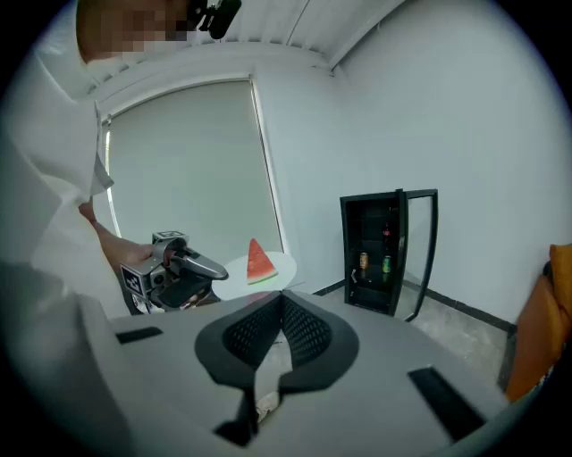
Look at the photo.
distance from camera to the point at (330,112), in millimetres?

1149 millimetres.

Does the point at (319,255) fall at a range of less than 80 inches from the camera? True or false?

True.

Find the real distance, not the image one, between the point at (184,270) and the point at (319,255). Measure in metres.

1.188 metres.

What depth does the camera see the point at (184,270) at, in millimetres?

201 millimetres.

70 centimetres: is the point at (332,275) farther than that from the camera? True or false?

True.

